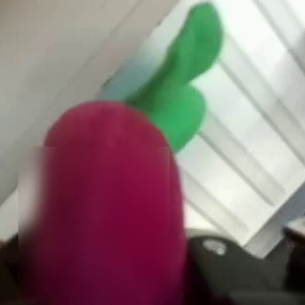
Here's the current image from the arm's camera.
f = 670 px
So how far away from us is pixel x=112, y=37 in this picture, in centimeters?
Roughly 19 centimeters.

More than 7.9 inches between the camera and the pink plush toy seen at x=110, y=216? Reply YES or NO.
NO.

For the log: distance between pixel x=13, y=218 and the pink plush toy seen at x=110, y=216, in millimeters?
Straight line: 68 millimeters.

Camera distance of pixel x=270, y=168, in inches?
Its depth is about 10 inches.

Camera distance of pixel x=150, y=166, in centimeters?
About 14 centimeters.

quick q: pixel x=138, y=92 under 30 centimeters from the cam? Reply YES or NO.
YES.

